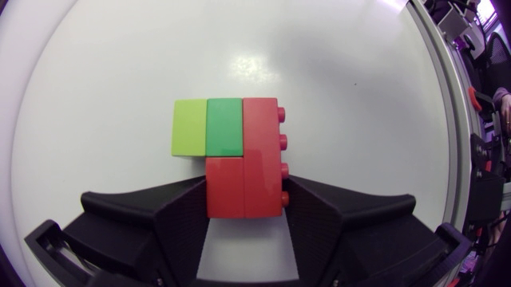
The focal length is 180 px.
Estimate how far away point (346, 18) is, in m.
0.159
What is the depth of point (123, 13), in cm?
17.9
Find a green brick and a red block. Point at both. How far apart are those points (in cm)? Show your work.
Green brick: at (224, 127), depth ≈ 8.5 cm
Red block: at (224, 167), depth ≈ 8.1 cm
Difference in the image plane ≈ 1.9 cm
Depth difference = 8.5 - 8.1 = 0.4 cm
Distance = sqrt(difference in the image plane^2 + depth difference^2) = sqrt(1.9^2 + 0.4^2) = 1.9 cm
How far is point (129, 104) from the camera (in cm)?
13.9
